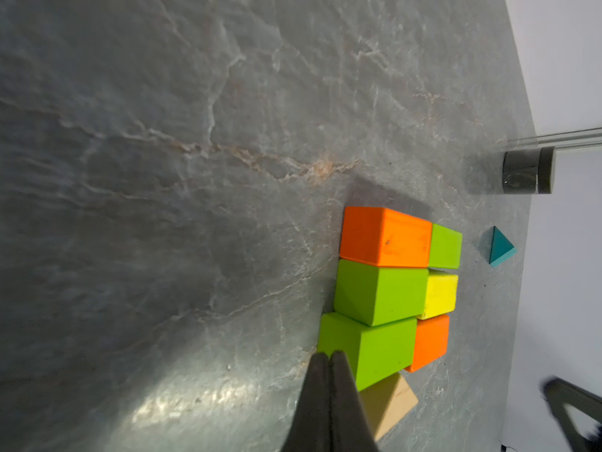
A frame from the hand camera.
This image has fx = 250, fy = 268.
From the look of it, the surface at (487, 81) is 311 mm from the camera.
The camera is separated from the teal triangle at (499, 246) by 365 mm.
In terms of distance to the camera, between the surface at (328, 383) and the surface at (564, 331) the larger belongs to the surface at (564, 331).
The camera sees the tan triangle at (388, 403) at a depth of 145 mm.
Relative to the camera, the slightly staggered two-by-three rectangle at (390, 292) sits at a depth of 139 mm.
Seen from the camera, the surface at (323, 252) lies at a depth of 146 mm.
Taking depth into account, the slightly staggered two-by-three rectangle at (390, 292) and the tan triangle at (388, 403) are 62 mm apart.
The surface at (537, 19) appears at a camera distance of 368 mm.
